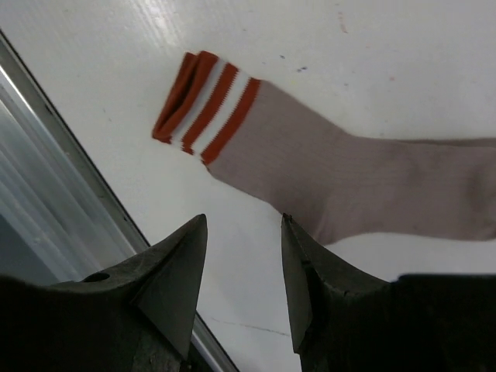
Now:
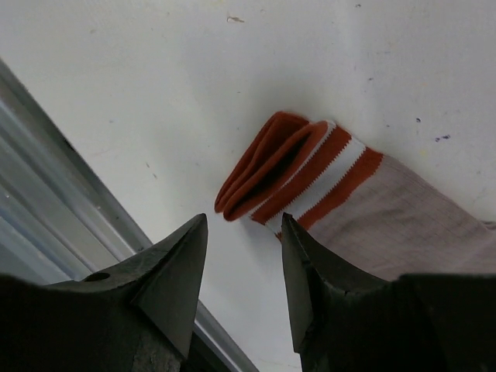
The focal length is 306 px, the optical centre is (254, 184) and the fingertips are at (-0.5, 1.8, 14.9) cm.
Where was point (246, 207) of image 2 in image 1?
[174, 132]
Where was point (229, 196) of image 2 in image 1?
[160, 124]
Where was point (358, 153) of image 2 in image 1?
[245, 83]
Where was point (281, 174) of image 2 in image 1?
[196, 104]
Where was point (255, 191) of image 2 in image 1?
[180, 121]
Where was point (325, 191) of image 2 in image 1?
[228, 115]
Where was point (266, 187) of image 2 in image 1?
[187, 115]
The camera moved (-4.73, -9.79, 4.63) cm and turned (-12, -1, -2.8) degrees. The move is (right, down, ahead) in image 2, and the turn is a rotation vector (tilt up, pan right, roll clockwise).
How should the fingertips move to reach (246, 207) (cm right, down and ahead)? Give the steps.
Match in image 1: (174, 132)
Lens distortion: small
Without the rotation = (174, 132) rotated by (12, 1, 2.8) degrees = (179, 59)
Parallax in y = 59 - 207 = -148 px
Pixels from centre = 59 - 184 = -125 px
Depth = (focal length * move down - pixels from centre * move ahead) / parallax = (306 * (-9.79) - (-125) * 4.63) / (-148) = (-2995.74 - (-578.75)) / (-148) = -2416.99 / (-148) = 16.3 cm
Right of the camera = (x - centre x) * depth / focal length = (246 - 254) * 16.3 / 306 = -0.4 cm
Down from the camera = (y - centre y) * depth / focal length = (207 - 184) * 16.3 / 306 = 1.2 cm
Offset = (right, down, depth) - fingertips = (-0.4, 1.2, 16.3) - (-0.5, 1.8, 14.9) = (0.1, -0.6, 1.4) cm
Is that point where the fingertips would close? maybe
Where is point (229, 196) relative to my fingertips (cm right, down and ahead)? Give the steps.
Match in image 1: (160, 124)
Lens distortion: small
Without the rotation = (160, 124) rotated by (12, 1, 2.8) degrees = (164, 49)
Parallax in y = 49 - 196 = -147 px
Pixels from centre = 49 - 184 = -135 px
Depth = (focal length * move down - pixels from centre * move ahead) / parallax = (306 * (-9.79) - (-135) * 4.63) / (-147) = (-2995.74 - (-625.05)) / (-147) = -2370.69 / (-147) = 16.1 cm
Right of the camera = (x - centre x) * depth / focal length = (229 - 254) * 16.1 / 306 = -1.3 cm
Down from the camera = (y - centre y) * depth / focal length = (196 - 184) * 16.1 / 306 = 0.6 cm
Offset = (right, down, depth) - fingertips = (-1.3, 0.6, 16.1) - (-0.5, 1.8, 14.9) = (-0.8, -1.2, 1.2) cm
Is that point where the fingertips would close? no
